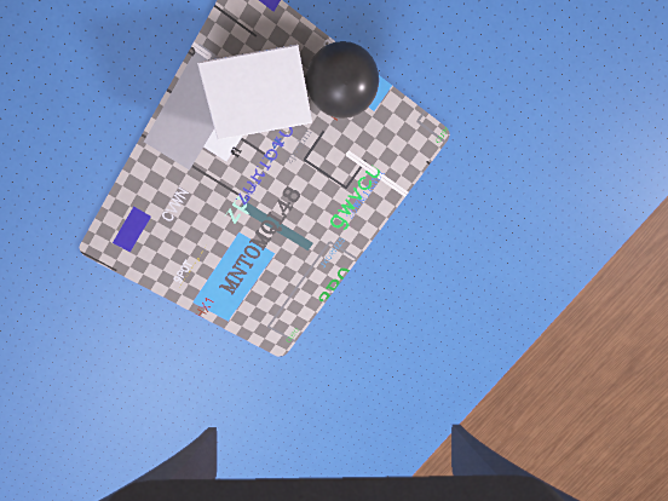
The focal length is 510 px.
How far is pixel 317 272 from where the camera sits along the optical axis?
489mm

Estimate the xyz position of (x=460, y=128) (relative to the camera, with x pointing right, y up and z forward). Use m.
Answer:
(0.112, 0.108, 0.450)

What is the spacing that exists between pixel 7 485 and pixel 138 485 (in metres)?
0.60

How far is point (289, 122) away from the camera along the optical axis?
0.38 meters

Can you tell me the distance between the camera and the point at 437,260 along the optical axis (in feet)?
1.63

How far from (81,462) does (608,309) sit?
123.0cm

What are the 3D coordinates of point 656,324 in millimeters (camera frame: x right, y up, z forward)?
(854, -197, 1323)

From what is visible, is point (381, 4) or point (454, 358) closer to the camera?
point (381, 4)

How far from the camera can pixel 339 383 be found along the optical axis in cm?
54.1

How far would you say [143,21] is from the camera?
15.76 inches

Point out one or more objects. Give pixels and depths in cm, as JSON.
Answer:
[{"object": "block", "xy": [255, 92], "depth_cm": 37.3}, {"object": "ball", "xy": [343, 79], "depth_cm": 37.1}]

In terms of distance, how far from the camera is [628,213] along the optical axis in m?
0.49

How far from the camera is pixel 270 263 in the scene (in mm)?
481

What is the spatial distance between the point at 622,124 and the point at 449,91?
0.548ft

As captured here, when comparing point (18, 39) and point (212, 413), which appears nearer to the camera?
point (18, 39)

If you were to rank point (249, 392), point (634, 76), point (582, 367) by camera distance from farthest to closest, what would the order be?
1. point (582, 367)
2. point (249, 392)
3. point (634, 76)

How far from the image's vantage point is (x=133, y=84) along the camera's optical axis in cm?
41.6

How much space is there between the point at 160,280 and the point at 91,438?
0.21 m
